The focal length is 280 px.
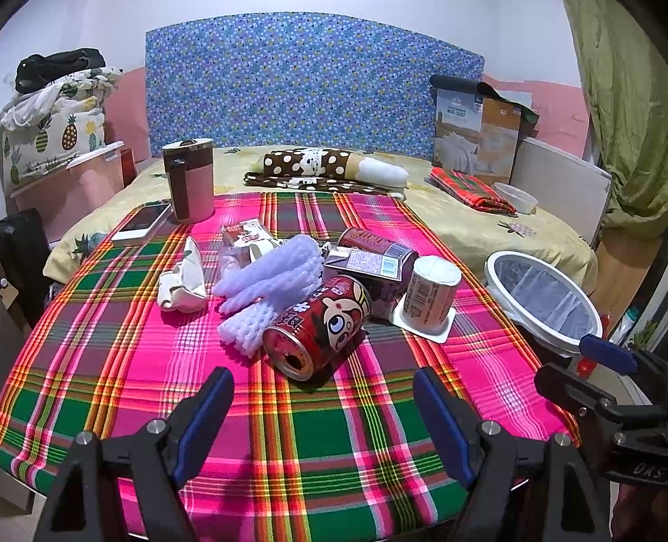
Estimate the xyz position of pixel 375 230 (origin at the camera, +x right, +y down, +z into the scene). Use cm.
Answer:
(6.6, -6.4, 43.6)

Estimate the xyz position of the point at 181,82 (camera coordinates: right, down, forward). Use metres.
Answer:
(-0.777, -1.021, 1.052)

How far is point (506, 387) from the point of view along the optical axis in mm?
203

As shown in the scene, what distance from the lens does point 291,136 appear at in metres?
1.359

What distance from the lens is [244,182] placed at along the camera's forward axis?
2.741ft

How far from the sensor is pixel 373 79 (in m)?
1.238

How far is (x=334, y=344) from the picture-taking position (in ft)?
0.634

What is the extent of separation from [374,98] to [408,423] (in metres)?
1.553

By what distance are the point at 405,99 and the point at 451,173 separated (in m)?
0.602

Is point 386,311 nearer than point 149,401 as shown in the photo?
No

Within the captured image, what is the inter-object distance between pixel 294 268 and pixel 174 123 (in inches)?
58.95

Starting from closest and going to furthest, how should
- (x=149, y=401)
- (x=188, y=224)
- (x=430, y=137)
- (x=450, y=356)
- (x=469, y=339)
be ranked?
(x=149, y=401) → (x=450, y=356) → (x=469, y=339) → (x=188, y=224) → (x=430, y=137)

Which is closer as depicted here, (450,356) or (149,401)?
(149,401)

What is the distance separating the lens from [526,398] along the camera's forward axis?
190 millimetres

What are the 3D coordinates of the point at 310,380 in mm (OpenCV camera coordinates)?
(-18, 84, 200)

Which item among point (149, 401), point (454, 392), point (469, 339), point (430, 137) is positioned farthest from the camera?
point (430, 137)

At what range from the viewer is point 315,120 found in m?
1.333

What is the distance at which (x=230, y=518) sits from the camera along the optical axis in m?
0.102

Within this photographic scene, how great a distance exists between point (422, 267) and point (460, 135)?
1.304m

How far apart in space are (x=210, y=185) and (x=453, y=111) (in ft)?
4.330

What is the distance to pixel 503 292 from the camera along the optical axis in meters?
0.327

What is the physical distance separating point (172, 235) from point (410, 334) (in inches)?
14.24
